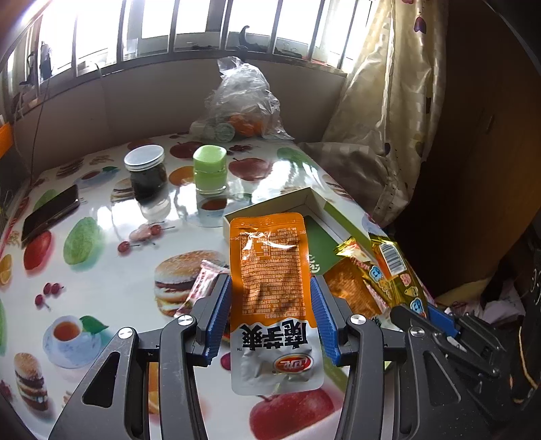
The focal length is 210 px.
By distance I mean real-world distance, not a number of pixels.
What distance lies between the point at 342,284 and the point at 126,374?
0.664 ft

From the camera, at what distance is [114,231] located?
0.785 feet

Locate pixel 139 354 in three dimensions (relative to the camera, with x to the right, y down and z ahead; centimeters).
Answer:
(-5.2, 5.1, 5.9)

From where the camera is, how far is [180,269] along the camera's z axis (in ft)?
0.737

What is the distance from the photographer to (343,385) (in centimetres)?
15.9

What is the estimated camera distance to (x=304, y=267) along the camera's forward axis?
12.9 centimetres

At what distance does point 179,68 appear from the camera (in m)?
0.375

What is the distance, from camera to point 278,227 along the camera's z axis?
0.475 feet

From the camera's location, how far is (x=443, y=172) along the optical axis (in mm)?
563

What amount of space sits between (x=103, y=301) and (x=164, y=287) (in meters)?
0.083

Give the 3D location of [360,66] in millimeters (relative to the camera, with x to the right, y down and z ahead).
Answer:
(316, -557, 508)

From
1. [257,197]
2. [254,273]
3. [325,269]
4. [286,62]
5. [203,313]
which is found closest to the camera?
[203,313]

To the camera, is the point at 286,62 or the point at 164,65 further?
the point at 286,62

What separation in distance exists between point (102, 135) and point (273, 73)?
0.511 m

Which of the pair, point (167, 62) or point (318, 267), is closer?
point (318, 267)

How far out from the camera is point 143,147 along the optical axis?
28.9 cm

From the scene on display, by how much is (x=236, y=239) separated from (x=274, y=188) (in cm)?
22.8
